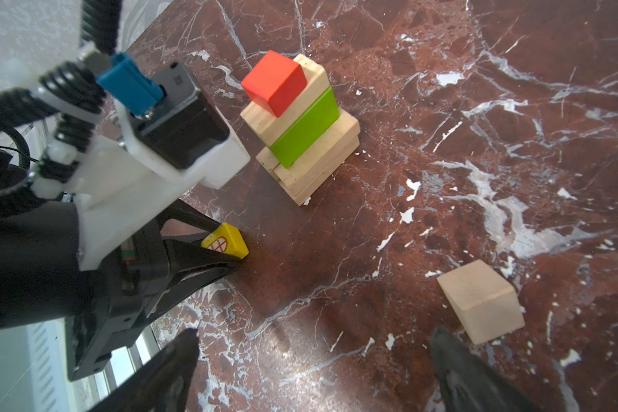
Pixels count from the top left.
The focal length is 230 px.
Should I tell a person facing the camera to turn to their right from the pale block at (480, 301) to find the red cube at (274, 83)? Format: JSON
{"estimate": "yes"}
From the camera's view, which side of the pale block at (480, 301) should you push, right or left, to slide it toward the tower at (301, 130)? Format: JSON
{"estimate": "right"}
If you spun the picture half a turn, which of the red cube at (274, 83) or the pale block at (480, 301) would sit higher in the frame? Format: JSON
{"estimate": "the pale block"}
